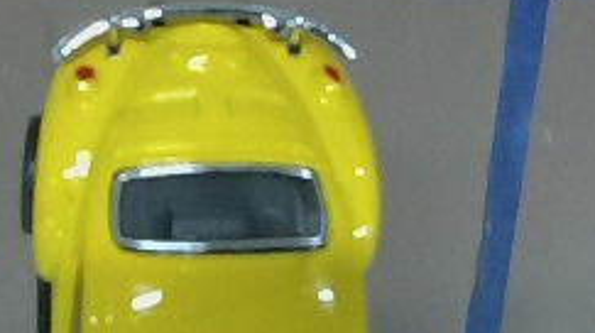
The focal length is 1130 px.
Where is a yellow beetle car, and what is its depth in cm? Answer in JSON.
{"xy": [202, 167], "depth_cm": 13.8}
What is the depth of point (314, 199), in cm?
13.9
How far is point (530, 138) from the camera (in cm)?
29.4
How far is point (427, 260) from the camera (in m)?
0.299
